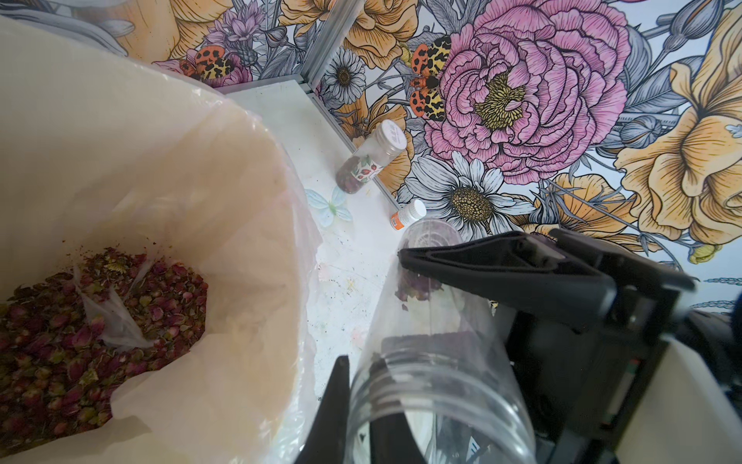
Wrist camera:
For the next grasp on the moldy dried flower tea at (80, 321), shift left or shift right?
left

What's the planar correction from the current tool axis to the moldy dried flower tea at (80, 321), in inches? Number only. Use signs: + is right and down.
-10.7, 4.1

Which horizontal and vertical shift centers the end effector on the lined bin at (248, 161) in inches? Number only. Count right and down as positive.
-3.3, -1.6

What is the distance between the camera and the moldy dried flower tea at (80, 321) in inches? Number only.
9.9

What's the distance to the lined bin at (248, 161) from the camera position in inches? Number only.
7.6

